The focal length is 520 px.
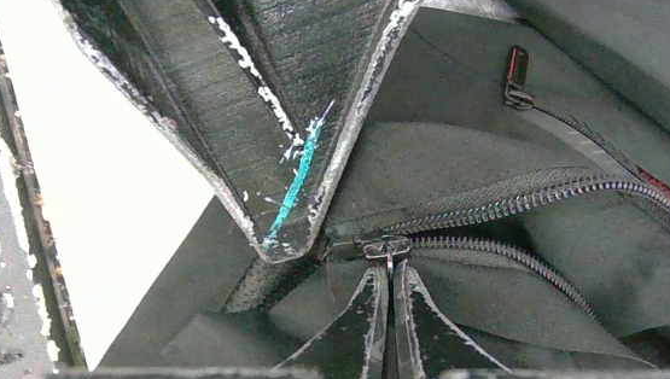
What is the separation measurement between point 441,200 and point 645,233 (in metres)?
0.086

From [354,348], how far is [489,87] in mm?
168

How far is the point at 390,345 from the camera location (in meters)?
0.094

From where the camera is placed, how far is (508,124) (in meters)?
0.224

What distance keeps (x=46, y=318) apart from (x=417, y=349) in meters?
0.161

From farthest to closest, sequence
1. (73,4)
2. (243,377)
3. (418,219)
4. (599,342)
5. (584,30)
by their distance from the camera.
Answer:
(584,30), (599,342), (418,219), (73,4), (243,377)

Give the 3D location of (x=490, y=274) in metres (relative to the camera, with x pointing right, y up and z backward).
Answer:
(0.048, -0.026, -0.155)

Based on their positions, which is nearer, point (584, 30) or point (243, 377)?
point (243, 377)

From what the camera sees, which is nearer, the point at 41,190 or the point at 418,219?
the point at 418,219

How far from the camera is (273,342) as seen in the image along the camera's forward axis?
183 millimetres

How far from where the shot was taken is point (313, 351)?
0.288 feet

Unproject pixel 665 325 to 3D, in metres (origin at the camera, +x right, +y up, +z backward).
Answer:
(0.119, -0.049, -0.171)

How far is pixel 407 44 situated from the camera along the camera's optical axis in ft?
0.732

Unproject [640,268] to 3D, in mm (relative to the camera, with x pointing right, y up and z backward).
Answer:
(106, -27, -167)

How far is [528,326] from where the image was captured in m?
0.156

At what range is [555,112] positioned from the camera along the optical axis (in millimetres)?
227

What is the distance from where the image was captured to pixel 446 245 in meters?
0.148

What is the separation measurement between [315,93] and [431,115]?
12.2 centimetres

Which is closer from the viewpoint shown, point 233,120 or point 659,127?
point 233,120

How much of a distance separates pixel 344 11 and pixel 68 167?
0.144m

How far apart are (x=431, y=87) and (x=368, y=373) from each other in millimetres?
168

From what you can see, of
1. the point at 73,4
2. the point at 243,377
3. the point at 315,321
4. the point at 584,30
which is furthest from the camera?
the point at 584,30

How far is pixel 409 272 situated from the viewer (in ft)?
0.443
